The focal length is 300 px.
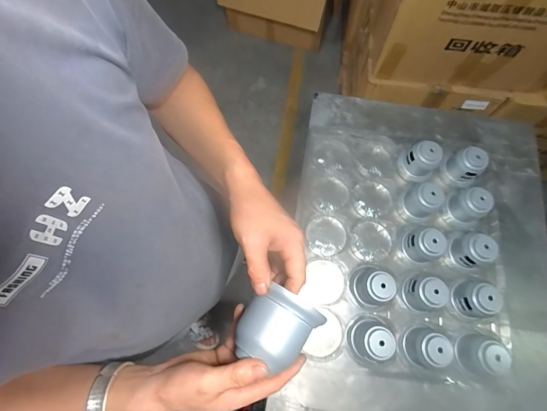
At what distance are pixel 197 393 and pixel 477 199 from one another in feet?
2.223

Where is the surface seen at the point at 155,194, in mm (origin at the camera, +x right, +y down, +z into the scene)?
(-120, -12, 305)

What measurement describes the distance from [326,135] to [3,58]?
71.5 cm

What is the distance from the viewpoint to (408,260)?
2.318 feet

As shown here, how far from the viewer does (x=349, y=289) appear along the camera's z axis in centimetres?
67.7

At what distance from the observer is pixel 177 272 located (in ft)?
1.216

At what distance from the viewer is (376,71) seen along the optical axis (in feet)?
3.634

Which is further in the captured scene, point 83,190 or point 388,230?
point 388,230

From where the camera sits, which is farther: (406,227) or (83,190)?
(406,227)

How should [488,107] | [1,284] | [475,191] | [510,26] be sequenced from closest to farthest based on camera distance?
[1,284], [475,191], [510,26], [488,107]

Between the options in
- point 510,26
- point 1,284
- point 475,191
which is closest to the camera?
point 1,284

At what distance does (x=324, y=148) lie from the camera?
2.676 ft

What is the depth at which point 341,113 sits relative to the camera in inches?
33.53

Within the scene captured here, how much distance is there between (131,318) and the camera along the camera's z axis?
0.333 meters

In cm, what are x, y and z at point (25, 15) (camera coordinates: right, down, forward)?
(-14.7, -11.2, 17.8)

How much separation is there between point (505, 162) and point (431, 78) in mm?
471

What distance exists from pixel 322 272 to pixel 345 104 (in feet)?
1.568

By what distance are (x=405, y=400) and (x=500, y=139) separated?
27.91 inches

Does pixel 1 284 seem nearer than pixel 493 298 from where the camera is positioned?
Yes

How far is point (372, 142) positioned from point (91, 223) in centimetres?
73.4

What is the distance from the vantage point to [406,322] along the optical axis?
26.07 inches

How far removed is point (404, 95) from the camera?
1.154m

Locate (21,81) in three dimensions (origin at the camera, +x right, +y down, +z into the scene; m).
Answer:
(-0.150, -0.074, 0.179)
